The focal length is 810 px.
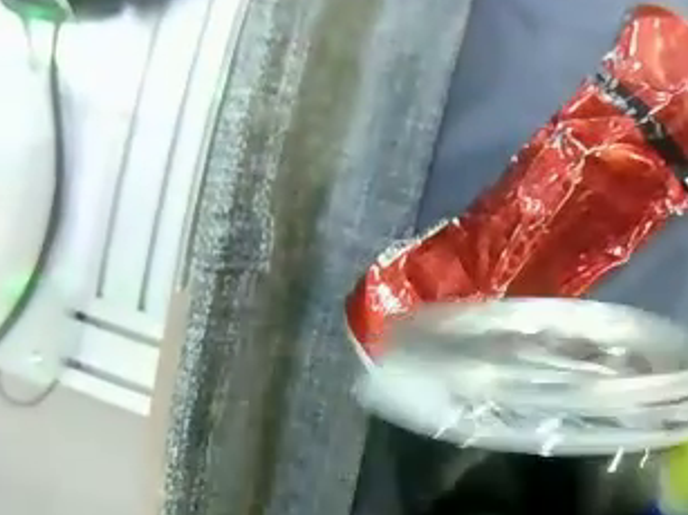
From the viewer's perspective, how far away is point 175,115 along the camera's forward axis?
0.46m

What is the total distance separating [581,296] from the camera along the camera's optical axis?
22.1 cm

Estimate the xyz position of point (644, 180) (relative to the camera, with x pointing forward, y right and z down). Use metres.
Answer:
(0.197, 0.075, -0.021)

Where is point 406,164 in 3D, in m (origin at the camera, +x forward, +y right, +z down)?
(0.259, 0.019, -0.030)

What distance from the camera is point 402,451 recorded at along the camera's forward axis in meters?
0.13

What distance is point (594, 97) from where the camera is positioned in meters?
0.20

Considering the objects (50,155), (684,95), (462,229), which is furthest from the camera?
(50,155)

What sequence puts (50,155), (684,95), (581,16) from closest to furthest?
(684,95) < (581,16) < (50,155)

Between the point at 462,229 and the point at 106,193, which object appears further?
the point at 106,193

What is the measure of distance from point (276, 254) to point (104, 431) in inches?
50.07

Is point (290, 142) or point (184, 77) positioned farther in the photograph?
point (184, 77)

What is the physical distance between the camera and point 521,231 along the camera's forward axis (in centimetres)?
20.6

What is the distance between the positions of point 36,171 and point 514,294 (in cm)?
32.6

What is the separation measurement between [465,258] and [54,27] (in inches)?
13.19

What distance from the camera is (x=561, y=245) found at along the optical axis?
207mm

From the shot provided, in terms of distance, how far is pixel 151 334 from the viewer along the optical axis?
0.47m

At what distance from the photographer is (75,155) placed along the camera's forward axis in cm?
47.2

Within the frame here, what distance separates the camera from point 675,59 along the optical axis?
18.4cm

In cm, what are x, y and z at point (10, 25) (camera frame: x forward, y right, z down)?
(44.6, -20.1, -14.0)

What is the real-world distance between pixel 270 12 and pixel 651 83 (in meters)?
0.09

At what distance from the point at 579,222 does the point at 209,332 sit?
98mm

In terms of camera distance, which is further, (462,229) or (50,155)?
(50,155)

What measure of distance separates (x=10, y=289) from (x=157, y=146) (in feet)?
0.42
